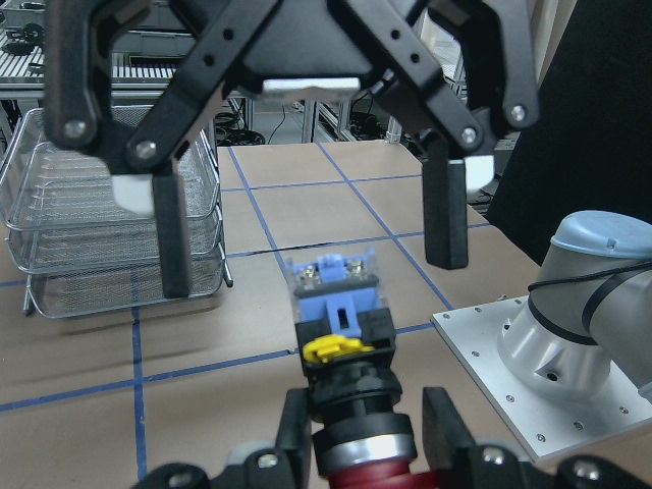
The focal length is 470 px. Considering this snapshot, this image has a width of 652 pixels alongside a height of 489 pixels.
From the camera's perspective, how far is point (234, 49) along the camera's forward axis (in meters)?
0.131

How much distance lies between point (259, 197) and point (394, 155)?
451mm

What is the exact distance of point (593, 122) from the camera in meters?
1.263

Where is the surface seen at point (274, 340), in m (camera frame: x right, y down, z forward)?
(-0.077, 0.134, 0.672)

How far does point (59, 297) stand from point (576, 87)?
1.339 m

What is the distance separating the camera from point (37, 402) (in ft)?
1.803

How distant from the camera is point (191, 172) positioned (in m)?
0.772

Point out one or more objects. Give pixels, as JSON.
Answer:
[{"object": "shelf", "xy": [97, 239]}]

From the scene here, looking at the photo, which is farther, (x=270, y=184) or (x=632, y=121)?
(x=632, y=121)

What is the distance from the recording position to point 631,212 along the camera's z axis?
47.16 inches

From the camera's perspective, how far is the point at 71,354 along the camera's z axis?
2.014ft

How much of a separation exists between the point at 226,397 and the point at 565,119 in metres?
1.238

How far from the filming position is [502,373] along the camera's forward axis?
0.650 metres

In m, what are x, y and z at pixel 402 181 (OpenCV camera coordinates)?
(0.180, -0.157, 1.149)

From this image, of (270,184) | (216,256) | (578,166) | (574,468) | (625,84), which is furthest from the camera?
(578,166)

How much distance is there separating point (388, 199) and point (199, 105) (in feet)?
3.134

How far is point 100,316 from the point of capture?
674 mm

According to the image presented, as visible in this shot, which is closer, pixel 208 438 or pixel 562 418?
pixel 208 438
